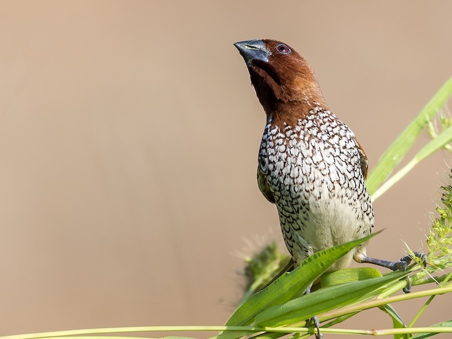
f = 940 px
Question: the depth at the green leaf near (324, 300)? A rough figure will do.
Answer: around 32 cm

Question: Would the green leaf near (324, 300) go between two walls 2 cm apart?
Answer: yes

